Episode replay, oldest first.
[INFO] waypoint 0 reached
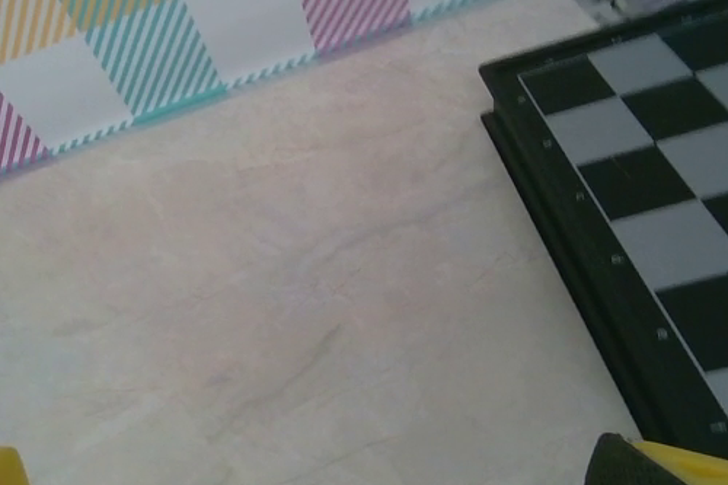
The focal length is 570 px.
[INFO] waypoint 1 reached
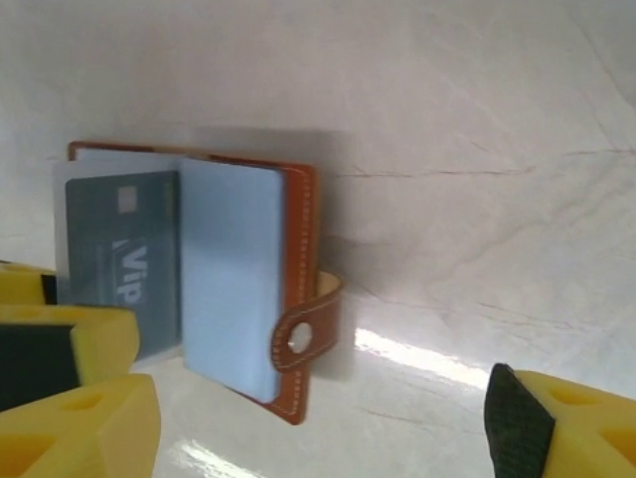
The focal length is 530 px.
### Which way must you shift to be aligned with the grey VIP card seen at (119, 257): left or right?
Measured against the claw, the grey VIP card seen at (119, 257) lies left.

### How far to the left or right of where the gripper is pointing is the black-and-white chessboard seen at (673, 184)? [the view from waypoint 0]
The TCP must translate sideways to align with the black-and-white chessboard seen at (673, 184), by 17.3 centimeters right.

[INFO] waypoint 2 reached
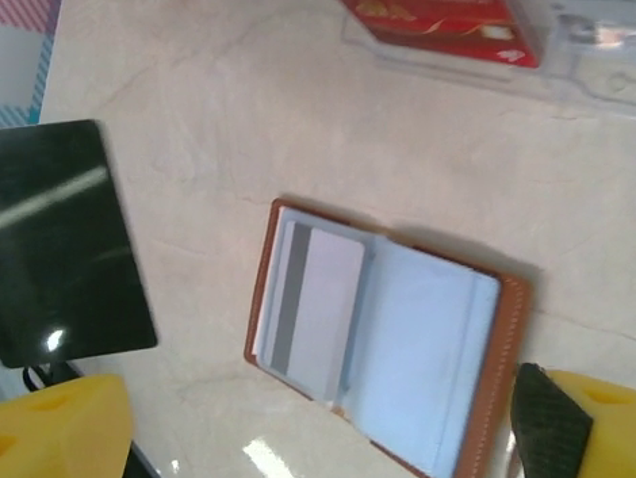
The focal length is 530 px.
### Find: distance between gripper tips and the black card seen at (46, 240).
Right now, the black card seen at (46, 240) is 11.0 centimeters from the gripper tips.

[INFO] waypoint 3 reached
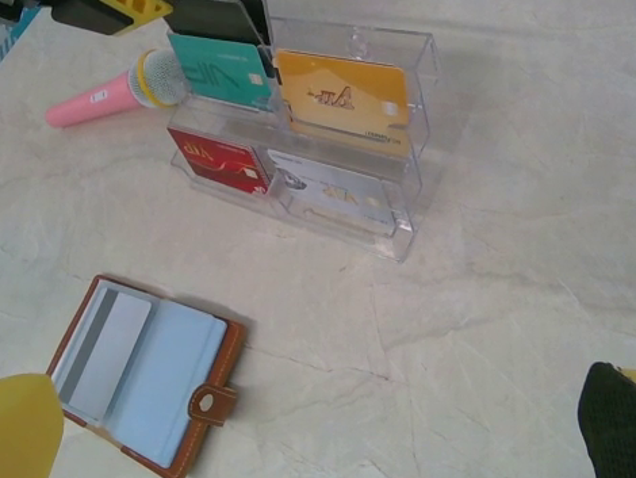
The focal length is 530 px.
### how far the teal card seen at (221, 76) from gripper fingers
The straight-line distance between the gripper tips and the teal card seen at (221, 76) is 32.1 centimeters.

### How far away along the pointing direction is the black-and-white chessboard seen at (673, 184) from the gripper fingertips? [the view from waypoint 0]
The fingertips would draw even with the black-and-white chessboard seen at (673, 184) after a forward move of 18.9 centimeters.

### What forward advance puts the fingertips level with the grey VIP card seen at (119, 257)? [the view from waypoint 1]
The forward distance from the fingertips along the tool axis to the grey VIP card seen at (119, 257) is 10.6 centimeters.

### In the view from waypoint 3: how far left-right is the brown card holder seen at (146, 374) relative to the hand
The left/right displacement of the brown card holder seen at (146, 374) relative to the tool tip is 11.9 centimeters left.

